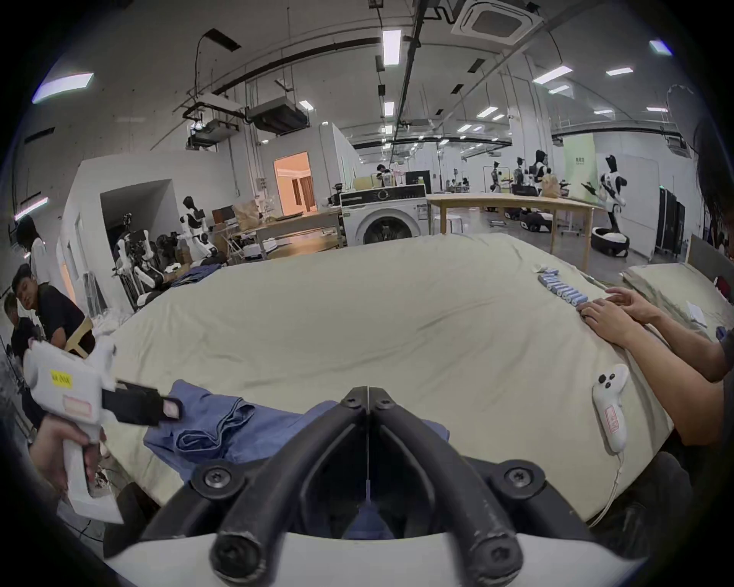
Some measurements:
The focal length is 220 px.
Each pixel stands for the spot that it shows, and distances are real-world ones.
The point at (215,192) and the point at (239,163) are 1.13 meters apart.
The point at (288,161) and the point at (202,333) are 6.84 meters apart.
The point at (540,380) and the point at (297,229) are 1.74 meters apart.
